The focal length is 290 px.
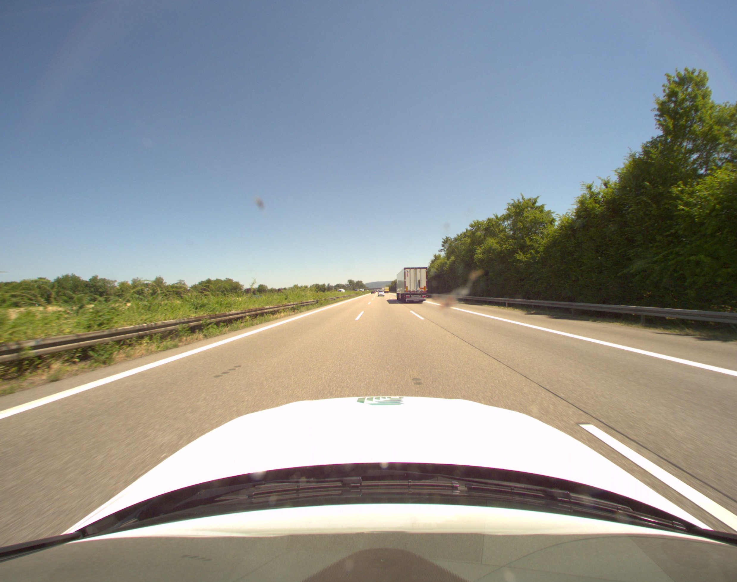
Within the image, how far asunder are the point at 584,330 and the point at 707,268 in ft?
18.0

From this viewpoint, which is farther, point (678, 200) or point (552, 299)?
point (552, 299)

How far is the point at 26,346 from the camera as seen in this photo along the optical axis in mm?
5324

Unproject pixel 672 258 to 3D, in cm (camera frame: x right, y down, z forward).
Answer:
(1294, -136, 1186)

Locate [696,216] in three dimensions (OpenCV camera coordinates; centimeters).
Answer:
(1259, -283, 1068)

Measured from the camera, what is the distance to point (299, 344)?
8.32 metres

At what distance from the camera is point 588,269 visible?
16138mm

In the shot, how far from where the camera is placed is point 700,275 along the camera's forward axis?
10834 mm

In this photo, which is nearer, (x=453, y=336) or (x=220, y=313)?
(x=453, y=336)

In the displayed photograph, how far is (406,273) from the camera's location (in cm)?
3111

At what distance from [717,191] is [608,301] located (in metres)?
6.42

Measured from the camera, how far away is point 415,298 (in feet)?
113

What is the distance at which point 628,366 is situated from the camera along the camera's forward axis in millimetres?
5306

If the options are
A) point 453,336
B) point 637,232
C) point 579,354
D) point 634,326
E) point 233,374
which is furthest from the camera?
point 637,232

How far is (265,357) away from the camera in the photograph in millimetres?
6778

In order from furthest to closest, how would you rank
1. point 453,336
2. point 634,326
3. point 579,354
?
point 634,326, point 453,336, point 579,354

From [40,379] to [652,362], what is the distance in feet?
38.0

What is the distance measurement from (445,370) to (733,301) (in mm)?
13885

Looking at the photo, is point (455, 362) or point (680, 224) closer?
point (455, 362)

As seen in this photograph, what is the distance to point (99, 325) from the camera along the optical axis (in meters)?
6.89

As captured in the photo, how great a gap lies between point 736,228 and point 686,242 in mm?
1403

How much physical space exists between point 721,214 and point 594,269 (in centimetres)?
582

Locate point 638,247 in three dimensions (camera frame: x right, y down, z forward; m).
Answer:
(12.58, -1.99, 13.05)
